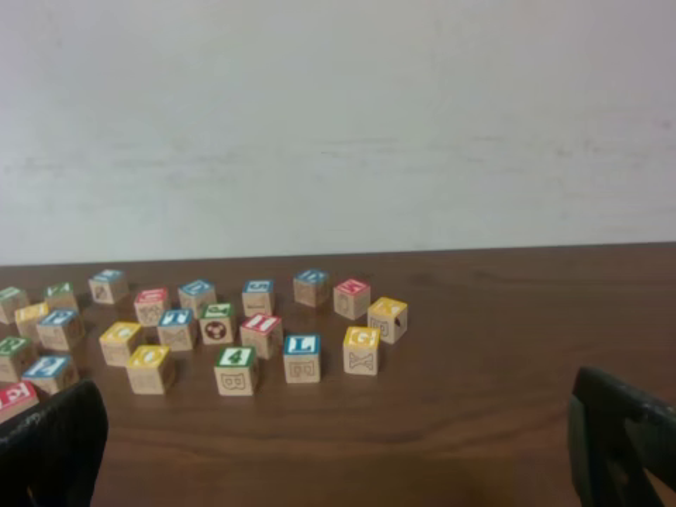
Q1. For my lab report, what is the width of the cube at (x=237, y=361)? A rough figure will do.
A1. About 35 millimetres.

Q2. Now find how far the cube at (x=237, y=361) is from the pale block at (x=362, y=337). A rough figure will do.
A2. About 111 millimetres.

